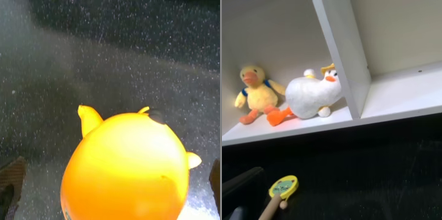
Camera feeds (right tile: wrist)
<question>How much left-right adjustment before the fingers are lined up with the yellow duck plush at 256,92, in mm?</question>
<answer>left by 245</answer>
<question>how much to nudge the hand left or right for the white goose plush at 311,94
I need it in mm.</question>
<answer>left by 91</answer>
<question>What's the approach-axis offset to the yellow duck plush at 256,92 from the fingertips, in mm? Just the number.</question>
<answer>339</answer>
